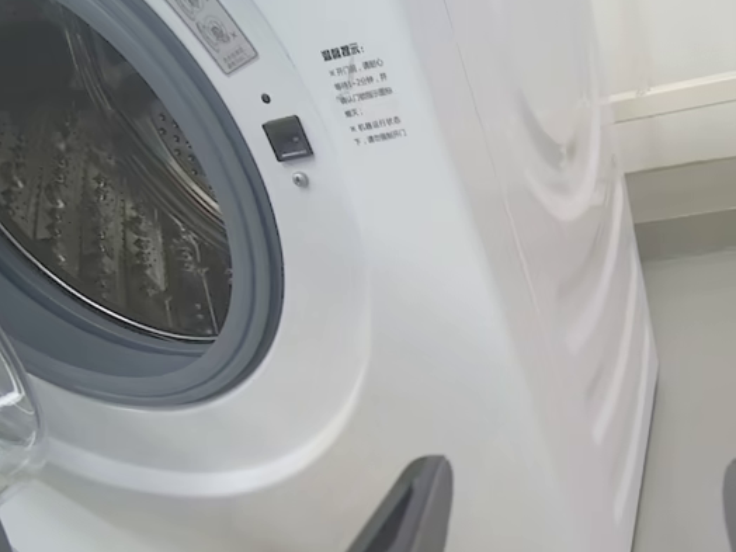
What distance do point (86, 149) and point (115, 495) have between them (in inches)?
11.64

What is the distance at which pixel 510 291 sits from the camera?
391 millimetres

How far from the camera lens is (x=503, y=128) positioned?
406 millimetres

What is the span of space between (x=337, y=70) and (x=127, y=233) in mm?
382

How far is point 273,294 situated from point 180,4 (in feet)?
0.538

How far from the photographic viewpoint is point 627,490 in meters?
0.579

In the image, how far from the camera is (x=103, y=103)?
0.717 meters

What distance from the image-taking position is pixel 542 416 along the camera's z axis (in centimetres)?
41.2

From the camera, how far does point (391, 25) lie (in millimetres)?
329

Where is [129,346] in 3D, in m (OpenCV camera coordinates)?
(-0.176, 0.057, 0.597)

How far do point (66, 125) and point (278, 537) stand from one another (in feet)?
1.284

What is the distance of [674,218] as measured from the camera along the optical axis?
103.7 centimetres

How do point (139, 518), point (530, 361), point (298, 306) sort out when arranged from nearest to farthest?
point (530, 361)
point (298, 306)
point (139, 518)

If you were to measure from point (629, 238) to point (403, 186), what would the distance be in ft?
1.393

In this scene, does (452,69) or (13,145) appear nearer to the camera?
(452,69)

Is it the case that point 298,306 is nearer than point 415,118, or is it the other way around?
point 415,118

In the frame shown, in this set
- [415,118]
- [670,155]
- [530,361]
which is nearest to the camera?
[415,118]

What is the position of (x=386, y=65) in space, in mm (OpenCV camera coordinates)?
(11, -95, 339)

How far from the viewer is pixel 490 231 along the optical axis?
0.375m

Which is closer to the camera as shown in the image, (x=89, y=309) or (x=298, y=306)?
(x=298, y=306)

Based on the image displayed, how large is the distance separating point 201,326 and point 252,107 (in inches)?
10.11

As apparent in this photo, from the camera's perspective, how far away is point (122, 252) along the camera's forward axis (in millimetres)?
670

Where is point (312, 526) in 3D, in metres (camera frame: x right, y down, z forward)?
(-0.043, 0.194, 0.547)
